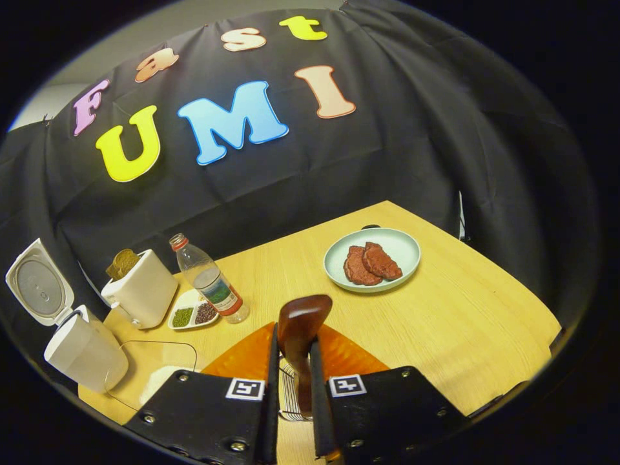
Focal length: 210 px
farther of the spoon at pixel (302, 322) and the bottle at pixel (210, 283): the bottle
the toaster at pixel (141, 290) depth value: 38.2 cm
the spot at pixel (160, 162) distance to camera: 62.6 cm
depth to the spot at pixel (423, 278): 33.9 cm
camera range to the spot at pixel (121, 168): 56.1 cm
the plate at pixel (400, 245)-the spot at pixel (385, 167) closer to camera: the plate at pixel (400, 245)
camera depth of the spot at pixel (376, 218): 60.8 cm
